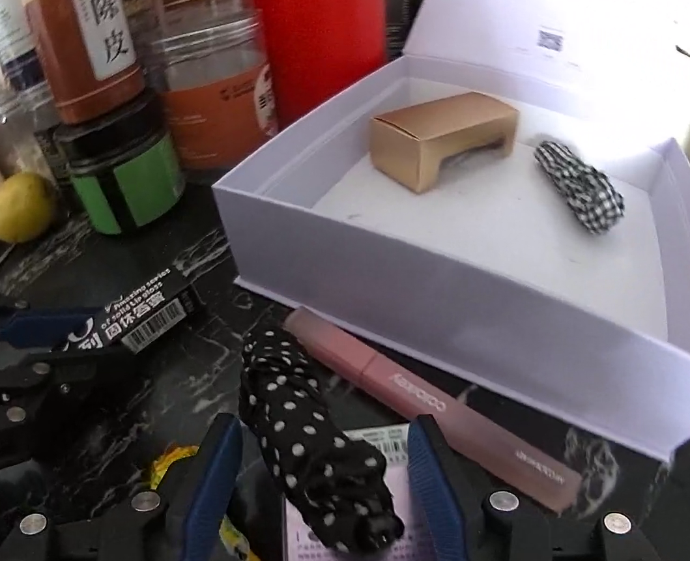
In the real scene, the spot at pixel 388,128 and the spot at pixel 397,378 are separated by 148 millimeters, point to point.
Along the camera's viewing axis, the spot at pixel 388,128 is 223 millimeters out.
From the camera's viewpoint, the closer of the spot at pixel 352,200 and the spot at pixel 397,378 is the spot at pixel 397,378.
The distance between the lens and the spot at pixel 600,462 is 124 millimeters.
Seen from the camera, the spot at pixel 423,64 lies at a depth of 282 millimeters.
